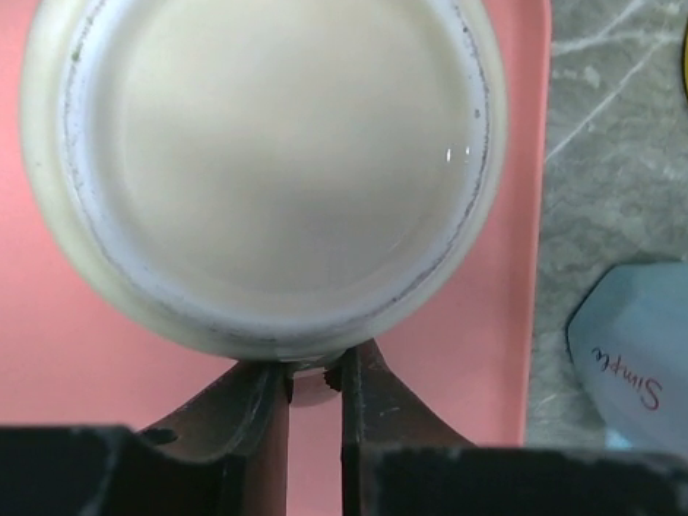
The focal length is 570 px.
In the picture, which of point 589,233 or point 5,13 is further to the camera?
point 589,233

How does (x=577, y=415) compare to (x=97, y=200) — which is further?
(x=577, y=415)

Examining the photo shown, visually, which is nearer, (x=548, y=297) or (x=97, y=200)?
(x=97, y=200)

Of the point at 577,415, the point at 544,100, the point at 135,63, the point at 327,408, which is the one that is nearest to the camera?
the point at 135,63

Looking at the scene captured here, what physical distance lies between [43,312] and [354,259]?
116 mm

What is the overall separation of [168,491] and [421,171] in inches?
2.91

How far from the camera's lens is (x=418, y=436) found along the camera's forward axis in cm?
7.7

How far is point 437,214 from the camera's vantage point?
0.106 metres

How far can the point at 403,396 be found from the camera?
0.304 feet

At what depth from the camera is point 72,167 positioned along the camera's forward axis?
0.300ft

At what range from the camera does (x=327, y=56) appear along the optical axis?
9.6 centimetres

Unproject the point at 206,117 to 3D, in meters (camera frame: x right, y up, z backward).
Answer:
(-0.023, 0.023, -0.095)

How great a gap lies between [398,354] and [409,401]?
126 mm

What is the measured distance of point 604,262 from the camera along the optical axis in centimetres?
23.7

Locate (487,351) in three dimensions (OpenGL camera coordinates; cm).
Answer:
(5.7, -3.7, -22.8)

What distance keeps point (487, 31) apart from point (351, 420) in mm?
70

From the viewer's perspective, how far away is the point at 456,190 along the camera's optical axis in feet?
0.347

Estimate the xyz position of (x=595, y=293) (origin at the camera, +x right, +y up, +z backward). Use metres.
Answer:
(0.103, -0.014, -0.233)

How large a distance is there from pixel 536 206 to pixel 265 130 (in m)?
0.136

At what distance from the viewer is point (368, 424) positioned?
8.1 centimetres

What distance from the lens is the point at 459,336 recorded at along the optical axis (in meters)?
0.222

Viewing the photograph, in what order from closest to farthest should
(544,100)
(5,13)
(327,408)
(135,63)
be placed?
(135,63) → (5,13) → (544,100) → (327,408)

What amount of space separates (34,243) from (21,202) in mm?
12
